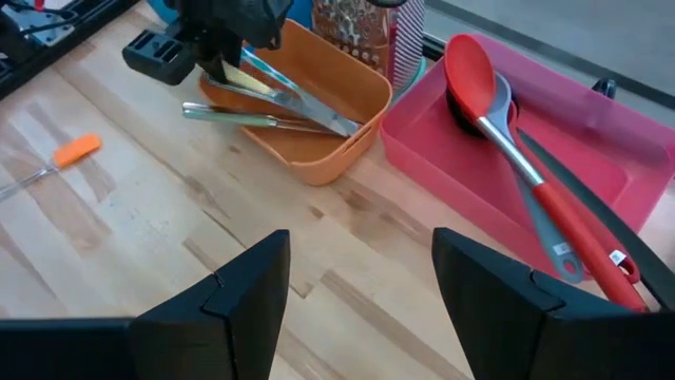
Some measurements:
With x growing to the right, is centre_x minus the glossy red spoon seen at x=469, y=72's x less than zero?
yes
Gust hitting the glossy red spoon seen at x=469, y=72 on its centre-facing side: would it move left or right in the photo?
right
